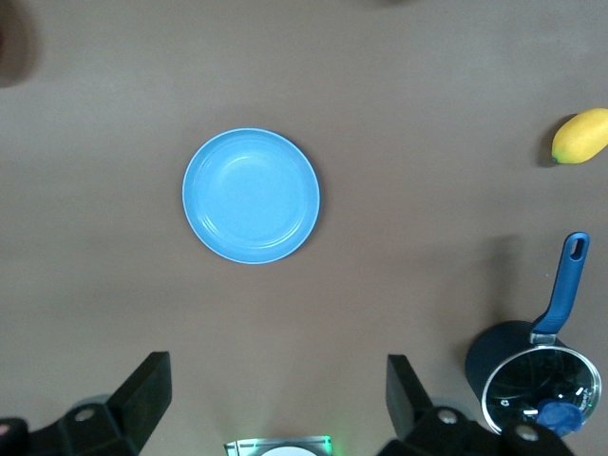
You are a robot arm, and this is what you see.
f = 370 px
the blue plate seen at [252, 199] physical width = 201 mm
